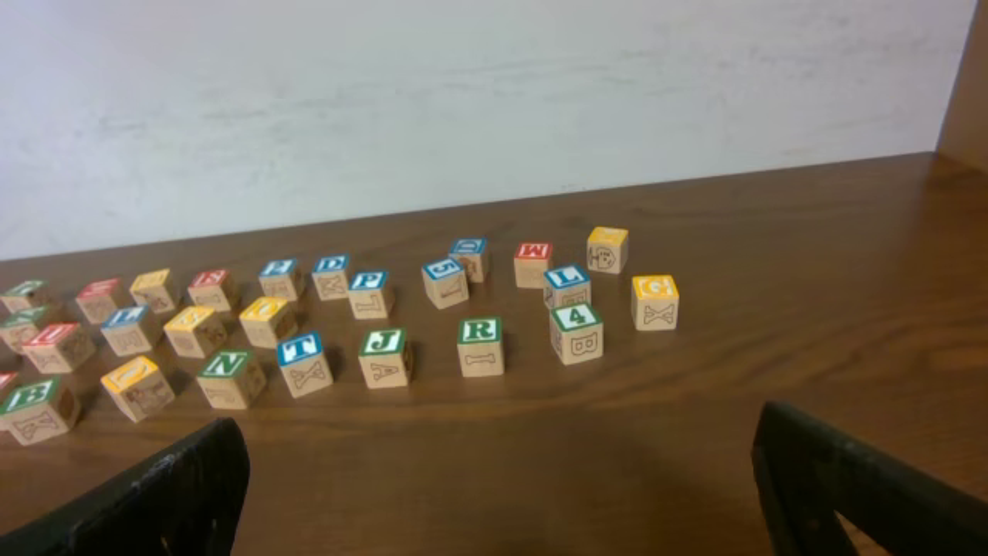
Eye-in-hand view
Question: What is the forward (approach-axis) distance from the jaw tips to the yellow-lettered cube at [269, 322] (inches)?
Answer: 10.7

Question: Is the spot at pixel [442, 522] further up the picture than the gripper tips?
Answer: no

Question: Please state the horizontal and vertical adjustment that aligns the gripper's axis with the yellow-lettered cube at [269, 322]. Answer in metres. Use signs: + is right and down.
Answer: [-0.176, 0.127]

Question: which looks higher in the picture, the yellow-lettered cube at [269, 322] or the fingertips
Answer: the yellow-lettered cube at [269, 322]

